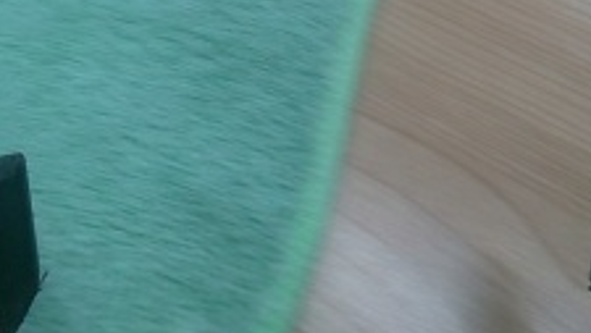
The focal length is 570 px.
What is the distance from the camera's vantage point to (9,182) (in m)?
0.076

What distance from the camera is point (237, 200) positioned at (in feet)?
0.423

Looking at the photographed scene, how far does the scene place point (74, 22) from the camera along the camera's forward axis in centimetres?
14.8

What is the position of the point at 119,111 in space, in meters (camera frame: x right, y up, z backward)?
(-0.043, 0.014, -0.137)

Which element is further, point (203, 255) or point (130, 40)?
point (130, 40)

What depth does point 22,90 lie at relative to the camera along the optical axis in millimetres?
139

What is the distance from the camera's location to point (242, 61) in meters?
0.144

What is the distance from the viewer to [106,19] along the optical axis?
5.83 inches

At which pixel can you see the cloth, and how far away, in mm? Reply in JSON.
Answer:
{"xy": [32, 19], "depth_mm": 148}

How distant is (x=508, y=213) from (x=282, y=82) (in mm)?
60

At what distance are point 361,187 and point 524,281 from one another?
0.127 ft

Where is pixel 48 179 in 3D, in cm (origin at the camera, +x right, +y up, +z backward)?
(-5.8, -0.3, -13.0)

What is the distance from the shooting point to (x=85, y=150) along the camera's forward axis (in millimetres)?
133

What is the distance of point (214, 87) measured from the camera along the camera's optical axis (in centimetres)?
14.0

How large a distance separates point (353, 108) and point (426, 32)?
30 mm

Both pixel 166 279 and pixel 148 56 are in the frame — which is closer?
pixel 166 279

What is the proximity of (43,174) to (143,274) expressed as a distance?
0.035m
